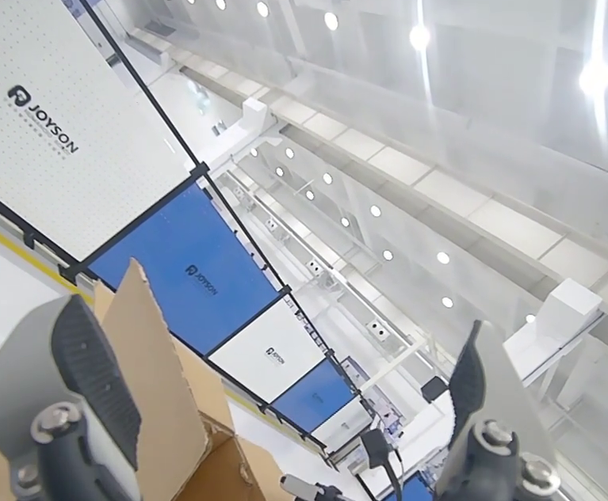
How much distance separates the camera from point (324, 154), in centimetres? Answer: Depth: 863 cm.
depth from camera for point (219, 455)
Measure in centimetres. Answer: Point (219, 455) sits about 55 cm away.
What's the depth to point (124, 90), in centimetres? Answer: Roughly 212 cm from the viewpoint.
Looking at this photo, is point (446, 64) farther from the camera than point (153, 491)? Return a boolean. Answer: True
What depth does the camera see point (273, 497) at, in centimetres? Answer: Somewhere near 51 cm.
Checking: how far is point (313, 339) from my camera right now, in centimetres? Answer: Close to 422 cm.
